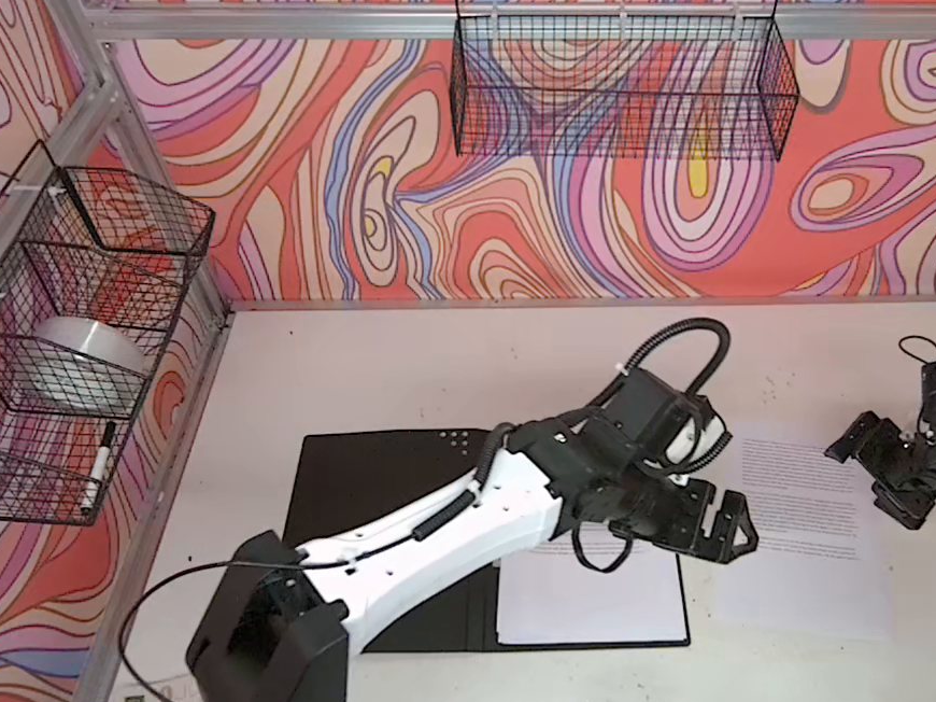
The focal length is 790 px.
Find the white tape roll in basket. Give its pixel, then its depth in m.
(96, 339), 0.739 m
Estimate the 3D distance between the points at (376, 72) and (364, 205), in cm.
20.6
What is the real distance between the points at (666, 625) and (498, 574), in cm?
20.4
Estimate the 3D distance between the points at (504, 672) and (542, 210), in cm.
64.0
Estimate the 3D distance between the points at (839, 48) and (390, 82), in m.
0.567
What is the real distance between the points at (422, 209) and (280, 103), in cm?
23.5
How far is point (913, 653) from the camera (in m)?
0.887
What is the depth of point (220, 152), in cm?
106.7
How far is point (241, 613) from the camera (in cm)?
46.5
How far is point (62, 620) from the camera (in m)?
0.883
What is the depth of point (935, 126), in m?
1.064
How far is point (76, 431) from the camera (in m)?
0.770
